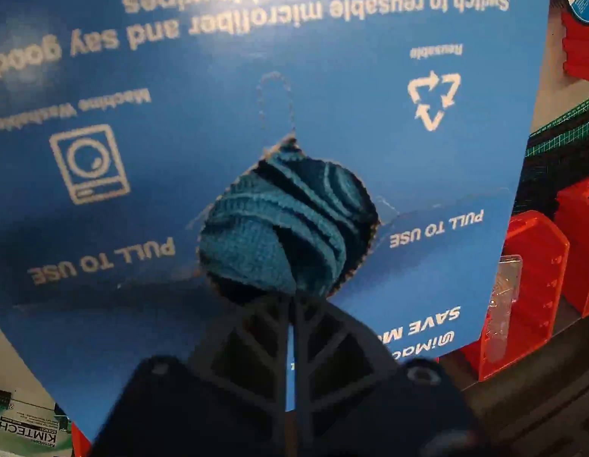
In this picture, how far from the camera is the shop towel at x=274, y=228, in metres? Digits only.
0.103
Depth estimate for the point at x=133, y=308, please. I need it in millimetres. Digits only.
105
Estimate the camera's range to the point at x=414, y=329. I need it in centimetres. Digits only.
15.5
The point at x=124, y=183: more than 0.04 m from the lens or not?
yes
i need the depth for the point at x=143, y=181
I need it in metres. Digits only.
0.086
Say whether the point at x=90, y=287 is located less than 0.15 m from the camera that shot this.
yes
